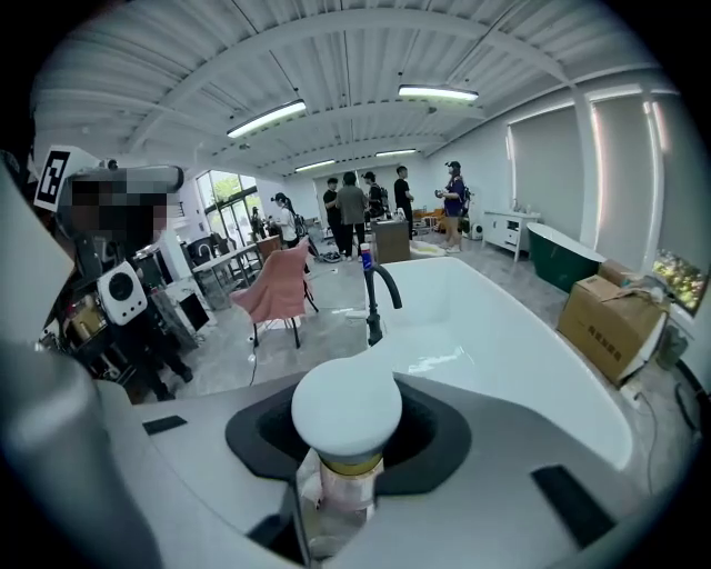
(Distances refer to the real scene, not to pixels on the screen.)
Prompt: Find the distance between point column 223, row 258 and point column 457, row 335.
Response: 11.6 feet

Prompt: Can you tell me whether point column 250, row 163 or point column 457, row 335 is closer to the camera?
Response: point column 457, row 335

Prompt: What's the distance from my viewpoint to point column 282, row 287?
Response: 4.2 feet

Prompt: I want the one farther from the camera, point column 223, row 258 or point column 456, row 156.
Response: point column 456, row 156

